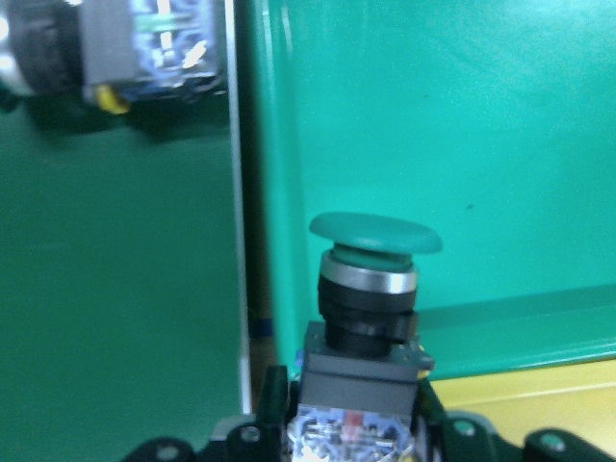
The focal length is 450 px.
1. The spot at (373, 218) and the spot at (73, 405): which of them is farther from the lens? Answer in JSON.
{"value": "spot at (73, 405)"}
2. Quick one: depth of the spot at (183, 192), in m? Roughly is fine. Answer in JSON.
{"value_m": 0.16}
3. What depth does the camera see the spot at (44, 239) at, in m? Roughly is fine. Answer in JSON.
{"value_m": 0.16}
4. please estimate depth for the spot at (319, 100)
Use m. Roughly is fine. Answer in JSON.
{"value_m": 0.23}
5. How far does the camera sit from the spot at (15, 447), in m? Roughly is fine. Answer in JSON.
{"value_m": 0.16}
6. Distance of the spot at (171, 61) from the lens, in m? Roughly is fine. Answer in JSON.
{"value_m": 0.16}
